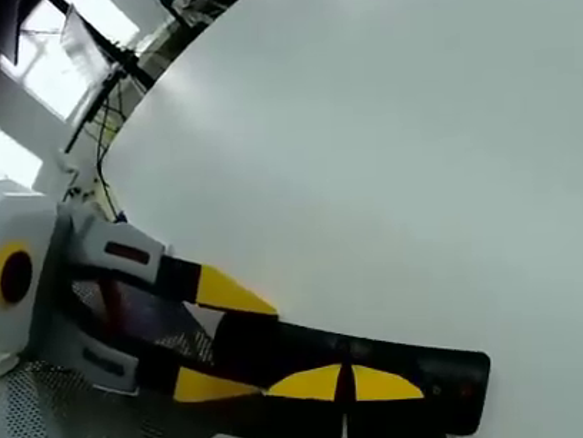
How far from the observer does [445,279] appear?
13.1 centimetres

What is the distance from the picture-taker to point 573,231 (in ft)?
0.32

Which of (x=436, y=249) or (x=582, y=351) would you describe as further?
(x=436, y=249)

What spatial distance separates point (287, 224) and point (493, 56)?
0.662 ft

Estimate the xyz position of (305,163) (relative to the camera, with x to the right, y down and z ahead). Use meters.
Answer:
(0.010, -0.041, 0.220)

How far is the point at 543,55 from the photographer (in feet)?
0.46

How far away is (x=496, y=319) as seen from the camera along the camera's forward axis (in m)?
0.11

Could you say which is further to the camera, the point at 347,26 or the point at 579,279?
the point at 347,26

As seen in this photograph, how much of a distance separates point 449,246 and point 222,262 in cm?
16.0

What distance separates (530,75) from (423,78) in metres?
0.08

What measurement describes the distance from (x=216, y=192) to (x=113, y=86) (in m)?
0.64

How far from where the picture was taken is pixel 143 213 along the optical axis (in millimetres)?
348

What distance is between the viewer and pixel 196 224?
26.6 cm

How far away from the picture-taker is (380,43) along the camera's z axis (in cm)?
24.2

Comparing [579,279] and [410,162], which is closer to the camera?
[579,279]

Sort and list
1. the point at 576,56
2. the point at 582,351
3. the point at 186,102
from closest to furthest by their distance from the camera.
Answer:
the point at 582,351 < the point at 576,56 < the point at 186,102

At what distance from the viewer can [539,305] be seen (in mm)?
98

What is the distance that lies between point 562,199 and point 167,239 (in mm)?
318

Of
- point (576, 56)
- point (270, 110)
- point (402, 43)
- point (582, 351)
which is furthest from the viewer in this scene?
point (270, 110)

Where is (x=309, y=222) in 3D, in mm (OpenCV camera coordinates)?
(11, 2, 193)

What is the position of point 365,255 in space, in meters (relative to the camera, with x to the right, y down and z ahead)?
(0.040, 0.020, 0.162)

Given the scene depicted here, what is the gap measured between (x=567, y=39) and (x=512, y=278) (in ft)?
0.69

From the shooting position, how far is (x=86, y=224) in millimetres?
141
